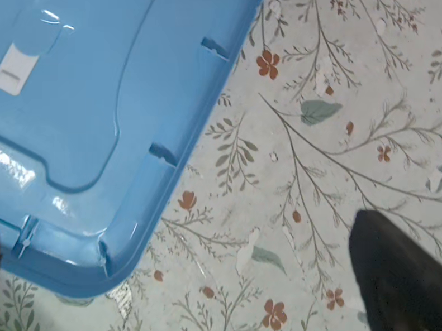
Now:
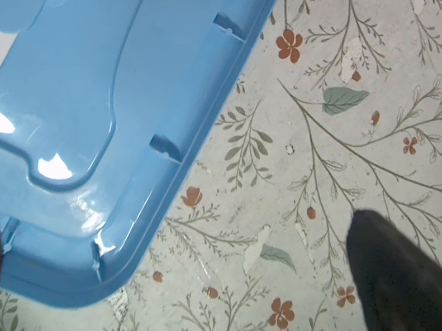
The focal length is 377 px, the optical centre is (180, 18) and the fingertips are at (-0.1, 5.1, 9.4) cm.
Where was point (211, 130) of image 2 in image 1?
[202, 138]
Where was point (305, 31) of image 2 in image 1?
[281, 51]
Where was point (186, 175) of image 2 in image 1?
[181, 178]
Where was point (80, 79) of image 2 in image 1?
[89, 93]
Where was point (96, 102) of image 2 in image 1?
[103, 114]
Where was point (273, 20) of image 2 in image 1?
[253, 43]
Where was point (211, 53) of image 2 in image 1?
[199, 71]
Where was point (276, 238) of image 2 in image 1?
[265, 240]
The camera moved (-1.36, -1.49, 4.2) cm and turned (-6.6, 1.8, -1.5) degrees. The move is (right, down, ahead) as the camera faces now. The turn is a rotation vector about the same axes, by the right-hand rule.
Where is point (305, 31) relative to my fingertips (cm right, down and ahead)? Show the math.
In image 1: (281, 51)
Lens distortion: small
Without the rotation = (281, 51) rotated by (6.6, -1.8, 1.5) degrees = (268, 10)
Shift in x = 268 − 305 = -37 px
Pixels from centre = 268 − 180 = 88 px
Depth = (focal length × move right − pixels from centre × move ahead) ÷ shift = (377 × (-1.36) − 88 × 4.2) ÷ (-37) = (-512.72 − 369.6) ÷ (-37) = -882.32 ÷ (-37) = 23.8 cm
Right of the camera = (x − centre x) × depth ÷ focal length = (305 − 180) × 23.8 ÷ 377 = 7.9 cm
Down from the camera = (y − centre y) × depth ÷ focal length = (31 − 18) × 23.8 ÷ 377 = 0.8 cm
From the fingertips = (right, down, depth) − fingertips = (7.9, 0.8, 23.8) − (-0.1, 5.1, 9.4) = (8.0, -4.3, 14.4) cm
Between the fingers? no
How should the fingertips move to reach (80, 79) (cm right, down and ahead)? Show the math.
In image 1: (89, 93)
Lens distortion: small
Without the rotation = (89, 93) rotated by (6.6, -1.8, 1.5) degrees = (77, 47)
Shift in y = 47 − 79 = -32 px
Pixels from centre = 47 − 18 = 29 px
Depth = (focal length × move down − pixels from centre × move ahead) ÷ shift = (377 × (-1.49) − 29 × 4.2) ÷ (-32) = (-561.73 − 121.8) ÷ (-32) = -683.53 ÷ (-32) = 21.4 cm
Right of the camera ≈ -5.7 cm
Down from the camera ≈ 3.2 cm
From the fingertips = (right, down, depth) − fingertips = (-5.7, 3.2, 21.4) − (-0.1, 5.1, 9.4) = (-5.6, -1.9, 12.0) cm
Between the fingers? no
